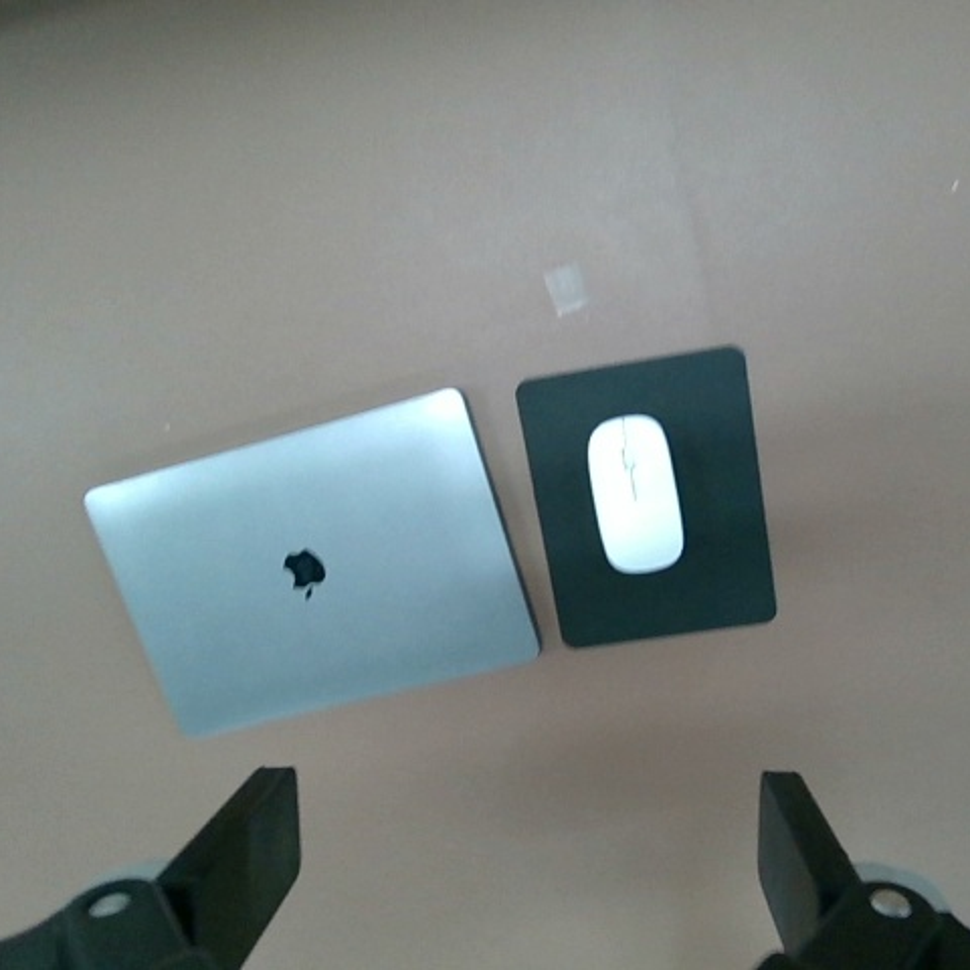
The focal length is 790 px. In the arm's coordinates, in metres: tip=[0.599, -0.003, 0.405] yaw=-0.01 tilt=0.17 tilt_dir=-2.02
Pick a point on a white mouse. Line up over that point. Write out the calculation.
White mouse: pixel (629, 459)
Spot straight below the gripper: (606, 443)
Error right in the picture ≈ 0.016 m
Error up in the picture ≈ -0.012 m
Picture right, in the arm's axes = (cos(yaw), sin(yaw)) = (cos(-0.01), sin(-0.01)) = (1.000, -0.010)
Picture up, in the arm's axes = (-sin(yaw), cos(yaw)) = (0.010, 1.000)
Move = error right × picture right + error up × picture up = 0.016 × (1.000, -0.010) + (-0.012) × (0.010, 1.000) = (0.016, -0.012) m
Target = tip + move = (0.599, -0.003) + (0.016, -0.012) = (0.615, -0.015) m
Distance to move = √(0.016² + (-0.012)²) = 0.02000 m
Lined up already (within 0.02 m)? 0.02000 ≥ 0.02, so no
